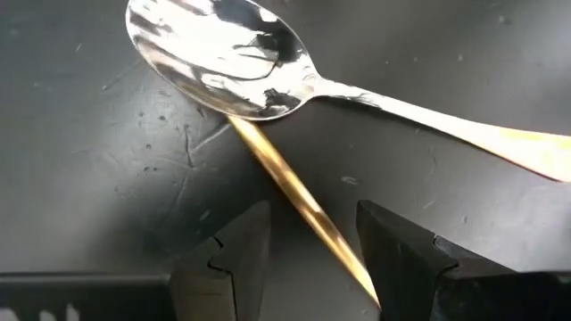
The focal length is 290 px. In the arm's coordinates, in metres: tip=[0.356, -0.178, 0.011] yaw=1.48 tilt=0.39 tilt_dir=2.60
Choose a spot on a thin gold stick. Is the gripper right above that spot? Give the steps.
Thin gold stick: pixel (294, 193)
Where the gripper would land: (315, 213)
Offset right in the picture ≈ -0.008 m
Offset up in the picture ≈ 0.008 m
Picture right, in the arm's axes = (cos(yaw), sin(yaw)) = (cos(1.48), sin(1.48)) = (0.091, 0.996)
Picture up, in the arm's axes = (-sin(yaw), cos(yaw)) = (-0.996, 0.091)
Move = offset right × picture right + offset up × picture up = -0.008 × (0.091, 0.996) + 0.008 × (-0.996, 0.091) = (-0.009, -0.007) m
Target = tip + move = (0.356, -0.178) + (-0.009, -0.007) = (0.347, -0.185) m
Length of the move = √((-0.009)² + (-0.007)²) = 0.011 m
Lined up (within 0.02 m)? 0.011 < 0.02, so yes
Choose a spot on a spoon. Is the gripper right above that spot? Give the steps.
Spoon: pixel (223, 53)
Where the gripper would land: (315, 213)
Offset right in the picture ≈ -0.033 m
Offset up in the picture ≈ 0.058 m
Picture right, in the arm's axes = (cos(yaw), sin(yaw)) = (cos(1.48), sin(1.48)) = (0.091, 0.996)
Picture up, in the arm's axes = (-sin(yaw), cos(yaw)) = (-0.996, 0.091)
Move = offset right × picture right + offset up × picture up = -0.033 × (0.091, 0.996) + 0.058 × (-0.996, 0.091) = (-0.061, -0.028) m
Target = tip + move = (0.356, -0.178) + (-0.061, -0.028) = (0.295, -0.206) m
Length of the move = √((-0.061)² + (-0.028)²) = 0.067 m
Lined up (within 0.02 m)? 0.067 ≥ 0.02, so no
